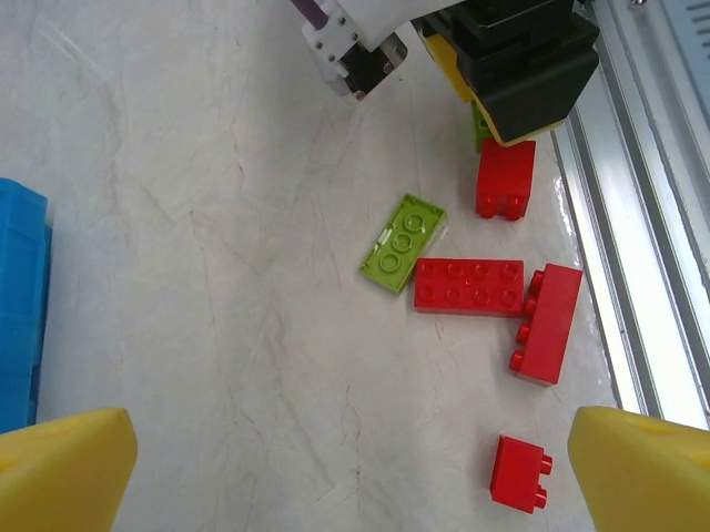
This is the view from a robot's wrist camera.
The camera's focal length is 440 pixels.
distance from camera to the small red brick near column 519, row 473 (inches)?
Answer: 8.4 in
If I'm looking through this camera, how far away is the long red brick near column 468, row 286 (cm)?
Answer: 26.2 cm
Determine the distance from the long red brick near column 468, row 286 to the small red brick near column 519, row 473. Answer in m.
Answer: 0.103 m
